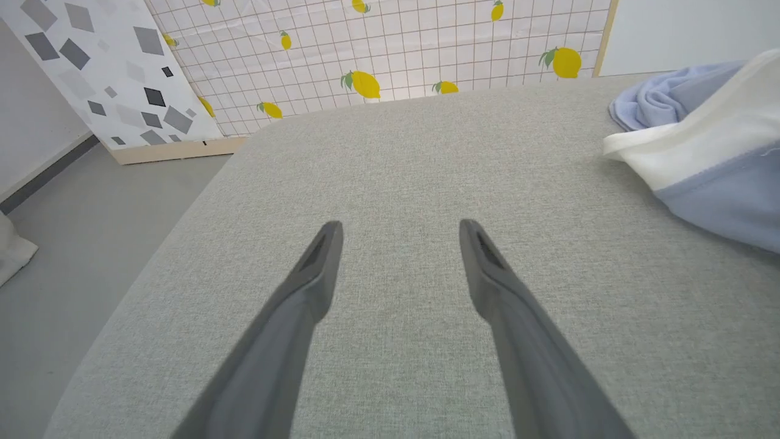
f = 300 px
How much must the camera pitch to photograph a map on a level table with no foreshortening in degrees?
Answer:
41
